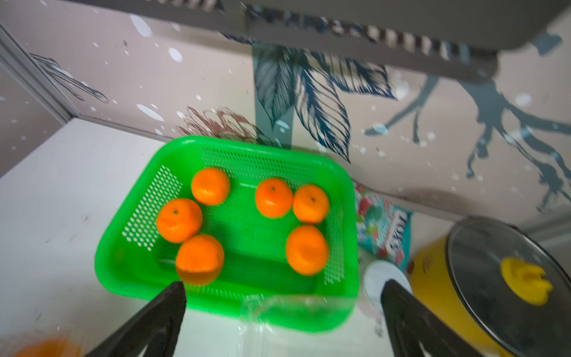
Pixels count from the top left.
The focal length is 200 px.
**Give the horizontal offset in the image from the fingertips to the container @ [486, 279]. (Unit: millimeters) A rough figure will do.**
right by 267

**how far the orange @ [306, 244] from gripper fingers
(Unit: millimeters) A rough figure will do. Just the number.**
252

**How far forward along the tool axis does the vivid green basket @ [135, 255] sit relative to the gripper's fingertips? (Unit: millimeters) A rough figure will do. Just the number.**
172

